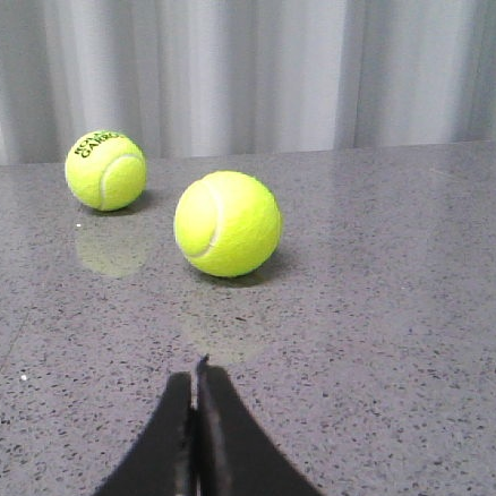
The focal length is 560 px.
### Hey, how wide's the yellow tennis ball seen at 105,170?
6.7 cm.

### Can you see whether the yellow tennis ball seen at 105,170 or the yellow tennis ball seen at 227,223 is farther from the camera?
The yellow tennis ball seen at 105,170.

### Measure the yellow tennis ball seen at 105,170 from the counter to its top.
6.1 cm.

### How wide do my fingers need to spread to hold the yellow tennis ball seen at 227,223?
6.5 cm.

